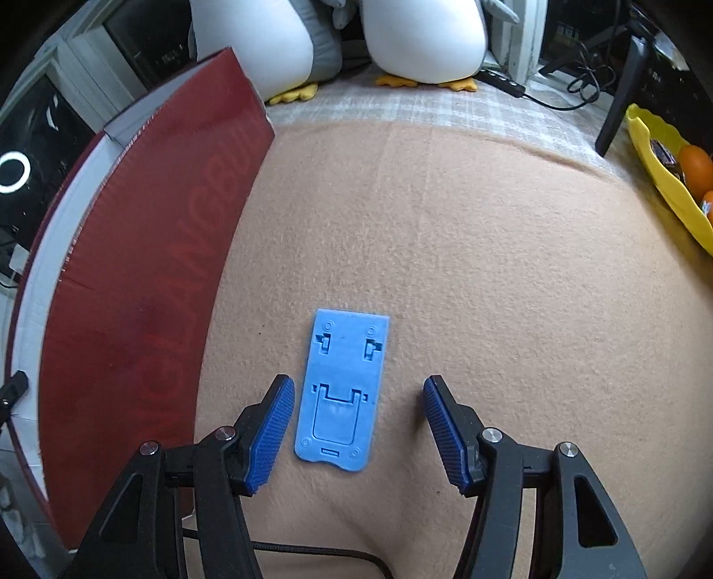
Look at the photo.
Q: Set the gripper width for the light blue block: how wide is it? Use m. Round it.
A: 0.04 m
